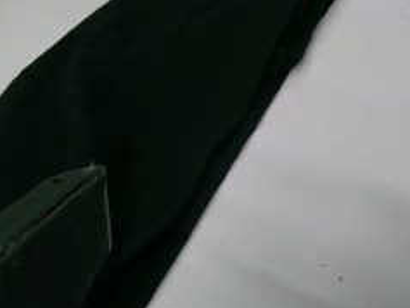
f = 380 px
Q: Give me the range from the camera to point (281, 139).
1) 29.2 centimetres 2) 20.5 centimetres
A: 2
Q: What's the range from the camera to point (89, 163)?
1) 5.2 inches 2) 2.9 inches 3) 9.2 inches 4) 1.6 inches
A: 3
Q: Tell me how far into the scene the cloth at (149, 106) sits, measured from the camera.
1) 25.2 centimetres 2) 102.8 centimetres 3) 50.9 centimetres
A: 1
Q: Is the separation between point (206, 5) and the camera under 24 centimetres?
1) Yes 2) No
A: 2
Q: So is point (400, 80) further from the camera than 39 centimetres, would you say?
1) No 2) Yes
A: 1
